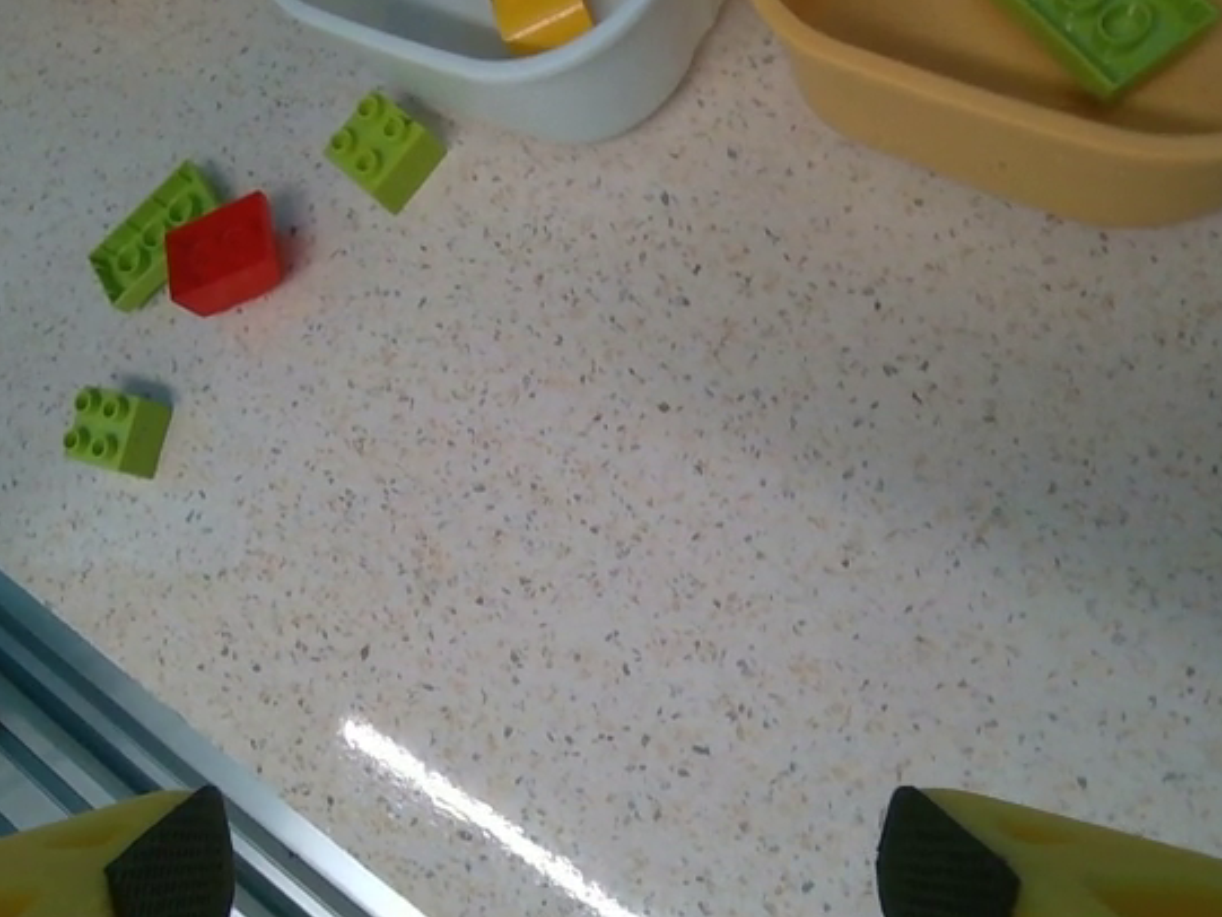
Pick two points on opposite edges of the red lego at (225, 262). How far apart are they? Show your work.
True size ≈ 3.7 cm
Edges: (204, 214), (243, 301)
Size in pixels = √((243 − 204)² + (301 − 214)²) = 95 px
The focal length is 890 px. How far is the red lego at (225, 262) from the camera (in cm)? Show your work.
Depth = focal length × true size / size in pixels = 890 × 3.7 / 95 = 34.7 cm
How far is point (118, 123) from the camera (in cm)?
40.9
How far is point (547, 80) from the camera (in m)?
0.26
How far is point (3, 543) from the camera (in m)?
0.39
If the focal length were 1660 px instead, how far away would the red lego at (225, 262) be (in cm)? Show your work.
Depth = focal length × true size / size in pixels = 1660 × 3.7 / 95 = 64.7 cm
